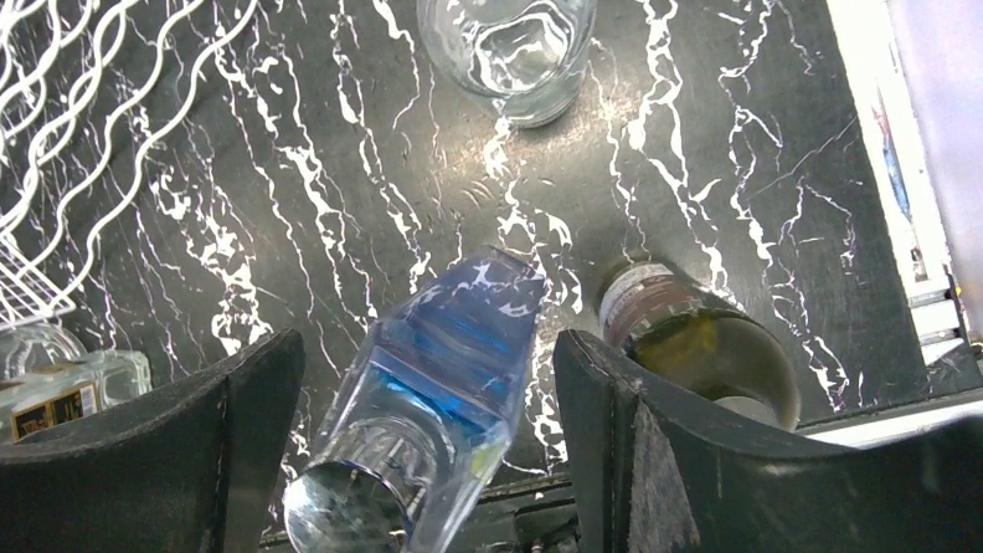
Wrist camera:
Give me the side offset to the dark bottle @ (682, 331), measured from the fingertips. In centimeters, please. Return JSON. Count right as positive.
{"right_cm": 10.6}

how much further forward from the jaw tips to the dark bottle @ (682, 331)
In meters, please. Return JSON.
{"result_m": 0.048}

